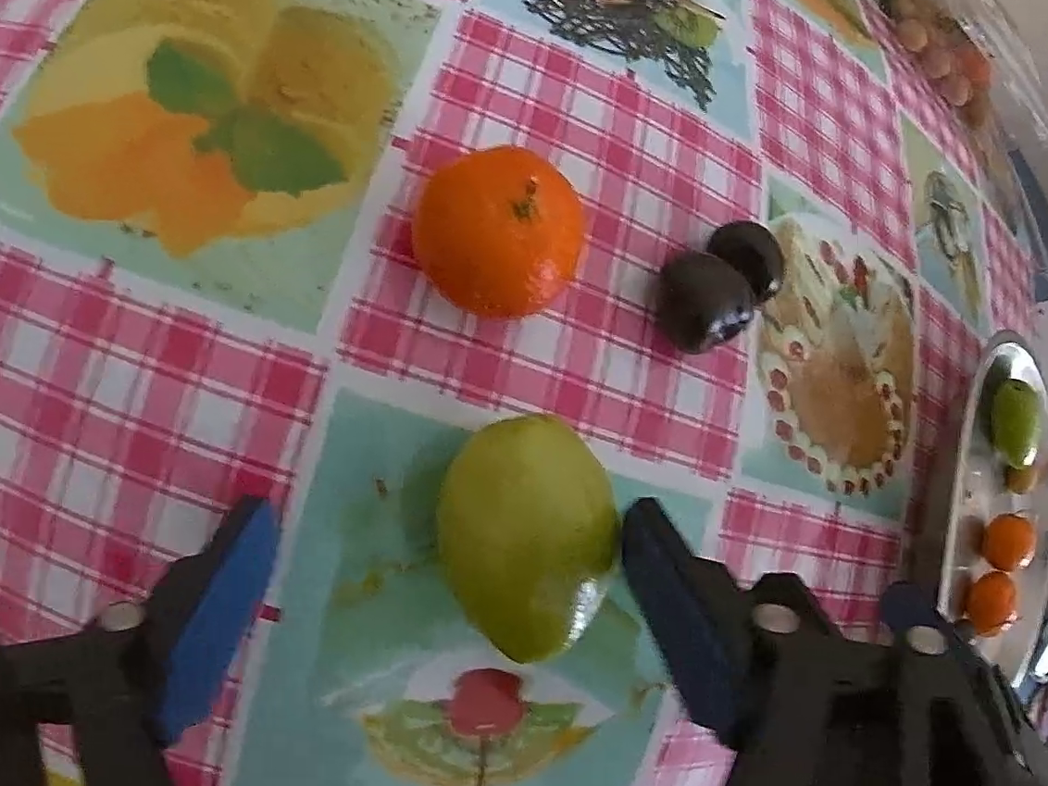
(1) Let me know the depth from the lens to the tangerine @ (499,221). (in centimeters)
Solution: 11.3 cm
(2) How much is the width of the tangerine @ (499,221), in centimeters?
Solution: 3.7 cm
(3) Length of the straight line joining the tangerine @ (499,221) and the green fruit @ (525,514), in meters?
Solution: 0.058 m
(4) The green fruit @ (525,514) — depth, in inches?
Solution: 4.0 in
